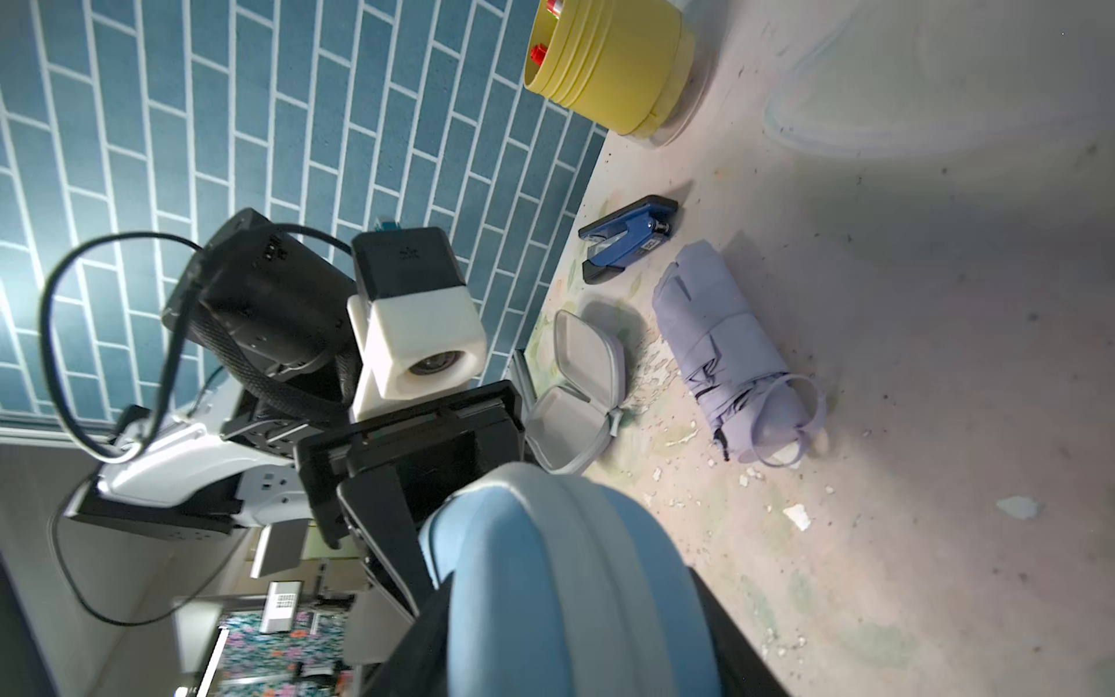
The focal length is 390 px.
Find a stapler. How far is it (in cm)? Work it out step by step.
Location: (633, 230)
Edge pixels: (616, 211), (638, 257)
Span in the image = sqrt((638 - 616)**2 + (257 - 211)**2) = 51 px
Physical span ~ 5.2 cm
Distance = focal length * physical span / span in the image = 390 * 5.2 / 51 = 39.8 cm
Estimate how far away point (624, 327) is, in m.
0.45
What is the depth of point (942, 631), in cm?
17.5
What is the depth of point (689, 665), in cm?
6.2
